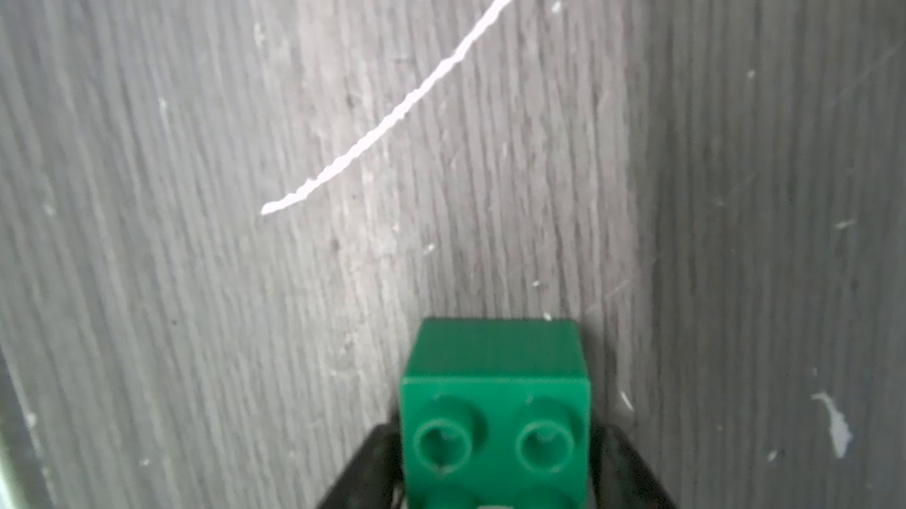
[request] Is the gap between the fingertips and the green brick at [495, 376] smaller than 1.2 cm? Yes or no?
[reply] No.
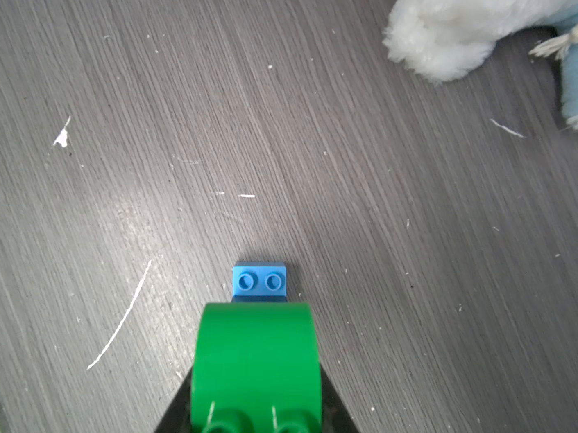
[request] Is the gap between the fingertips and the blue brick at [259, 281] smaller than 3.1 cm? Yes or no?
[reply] No.
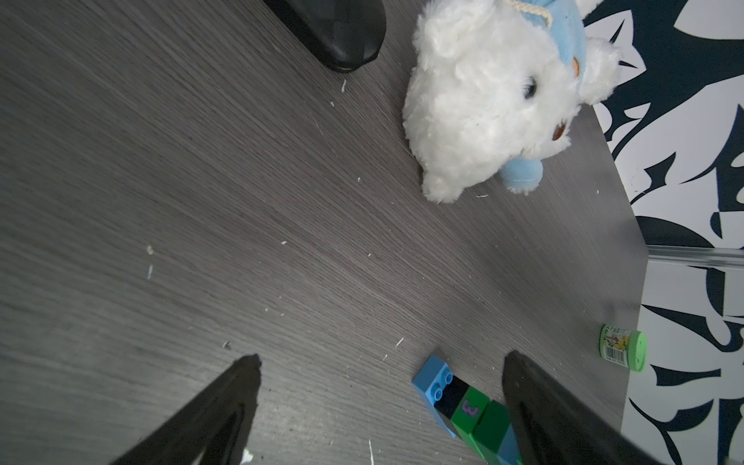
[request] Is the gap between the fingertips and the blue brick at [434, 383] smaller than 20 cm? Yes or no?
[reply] Yes.
